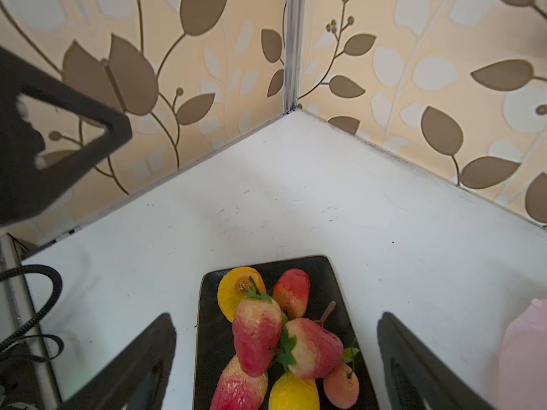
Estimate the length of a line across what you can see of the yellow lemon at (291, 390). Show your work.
Physical size ≈ 4.8 cm
Opposite edges: (271, 390), (317, 390)
Size in the image = 317 − 271 = 46 px
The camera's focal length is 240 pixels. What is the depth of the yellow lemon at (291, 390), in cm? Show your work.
Distance from the camera = focal length × physical size / size in the image = 240 × 4.8 / 46 = 25.0 cm
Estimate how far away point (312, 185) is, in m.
0.530
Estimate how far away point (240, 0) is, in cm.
53.4
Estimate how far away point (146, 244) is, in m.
0.421
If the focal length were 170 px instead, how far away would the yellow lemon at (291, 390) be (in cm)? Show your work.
Distance from the camera = focal length × physical size / size in the image = 170 × 4.8 / 46 = 17.7 cm
